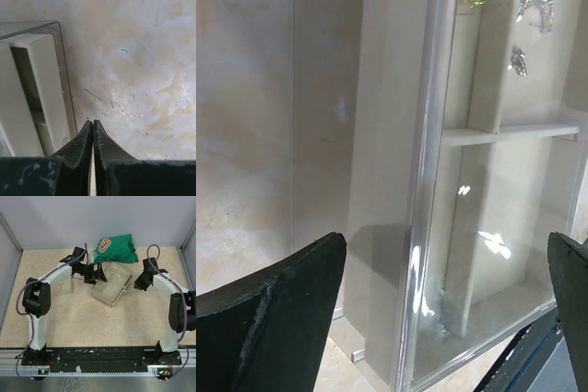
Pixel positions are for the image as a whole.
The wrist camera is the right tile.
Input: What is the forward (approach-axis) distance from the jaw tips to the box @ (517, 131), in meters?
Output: 0.066 m
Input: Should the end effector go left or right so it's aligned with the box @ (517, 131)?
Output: Right
